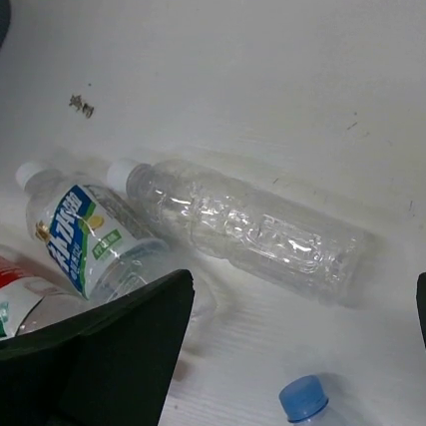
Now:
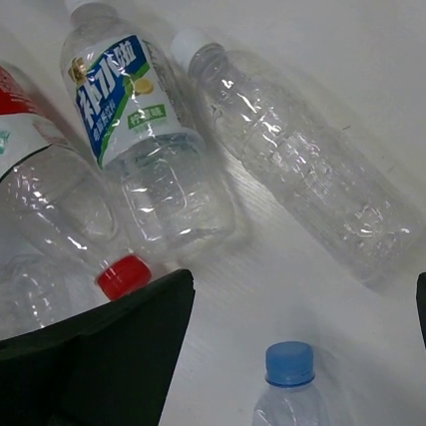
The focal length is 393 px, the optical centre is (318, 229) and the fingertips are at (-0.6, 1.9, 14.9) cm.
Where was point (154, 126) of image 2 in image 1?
[115, 248]
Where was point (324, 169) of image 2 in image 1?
[266, 226]
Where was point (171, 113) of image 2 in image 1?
[124, 233]
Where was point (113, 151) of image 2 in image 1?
[90, 282]
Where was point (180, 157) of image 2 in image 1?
[144, 265]
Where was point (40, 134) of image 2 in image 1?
[32, 292]
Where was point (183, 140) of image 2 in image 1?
[142, 250]
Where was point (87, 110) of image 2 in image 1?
[60, 258]
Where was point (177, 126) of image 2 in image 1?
[133, 241]
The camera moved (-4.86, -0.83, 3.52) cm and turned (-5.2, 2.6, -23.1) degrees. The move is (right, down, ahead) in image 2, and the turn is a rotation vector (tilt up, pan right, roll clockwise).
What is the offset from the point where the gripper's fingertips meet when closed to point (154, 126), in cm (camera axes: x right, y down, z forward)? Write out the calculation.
Same point in image 1: (115, 248)
Lens distortion: small
With the camera's turn undone = (115, 248) rotated by (5.2, -2.6, 23.1) degrees = (107, 126)
Parallax in x = 107 - 154 = -47 px
Pixels from centre = 107 - 318 = -211 px
Depth = (focal length * move right - pixels from centre * move ahead) / parallax = (393 * (-4.86) - (-211) * 3.52) / (-47) = (-1909.98 - (-742.72)) / (-47) = -1167.26 / (-47) = 24.8 cm
Right of the camera = (x - centre x) * depth / focal length = (154 - 318) * 24.8 / 393 = -10.3 cm
Down from the camera = (y - centre y) * depth / focal length = (126 - 229) * 24.8 / 393 = -6.5 cm
From the fingertips = (right, down, depth) - fingertips = (-10.3, -6.5, 24.8) - (-0.6, 1.9, 14.9) = (-9.7, -8.4, 9.9) cm
Would the fingertips close on that exact spot? no
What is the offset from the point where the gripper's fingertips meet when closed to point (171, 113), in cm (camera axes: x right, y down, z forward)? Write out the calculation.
Same point in image 1: (124, 233)
Lens distortion: small
With the camera's turn undone = (124, 233) rotated by (5.2, -2.6, 23.1) degrees = (121, 115)
Parallax in x = 121 - 171 = -50 px
Pixels from centre = 121 - 318 = -197 px
Depth = (focal length * move right - pixels from centre * move ahead) / parallax = (393 * (-4.86) - (-197) * 3.52) / (-50) = (-1909.98 - (-693.44)) / (-50) = -1216.54 / (-50) = 24.3 cm
Right of the camera = (x - centre x) * depth / focal length = (171 - 318) * 24.3 / 393 = -9.1 cm
Down from the camera = (y - centre y) * depth / focal length = (113 - 229) * 24.3 / 393 = -7.2 cm
From the fingertips = (right, down, depth) - fingertips = (-9.1, -7.2, 24.3) - (-0.6, 1.9, 14.9) = (-8.5, -9.1, 9.4) cm
Would the fingertips close on that exact spot? no
